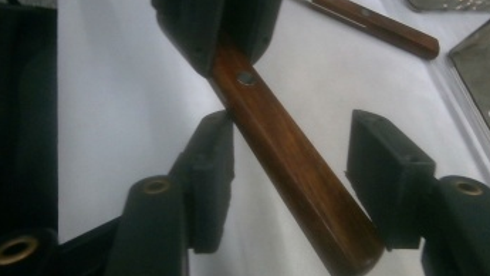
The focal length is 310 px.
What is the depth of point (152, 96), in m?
0.148
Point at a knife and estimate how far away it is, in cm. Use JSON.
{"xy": [391, 30], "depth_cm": 21.1}
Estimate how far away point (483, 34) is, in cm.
20.4
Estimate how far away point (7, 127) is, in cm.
17.4
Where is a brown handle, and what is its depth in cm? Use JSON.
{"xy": [335, 225], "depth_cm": 7.7}
